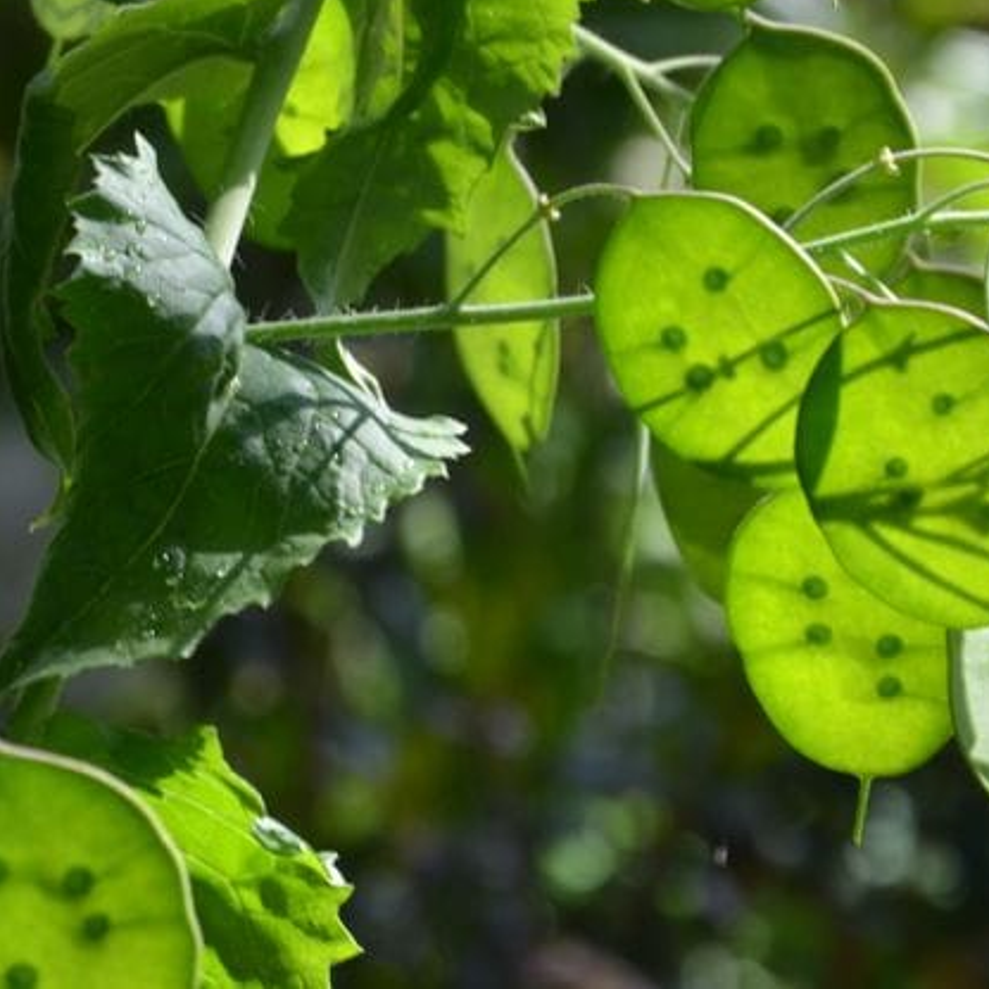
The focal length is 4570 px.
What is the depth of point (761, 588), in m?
0.580
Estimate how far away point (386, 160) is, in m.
0.629
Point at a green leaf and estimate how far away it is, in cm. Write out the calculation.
Position in the image: (193, 448)
Edges: (148, 146), (177, 652)
Size in pixels = √((177 − 148)² + (652 − 146)²) = 507 px
Physical size ≈ 6.6 cm
Depth = focal length × physical size / size in pixels = 4570 × 6.6 / 507 = 59.5 cm
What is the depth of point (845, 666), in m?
0.584
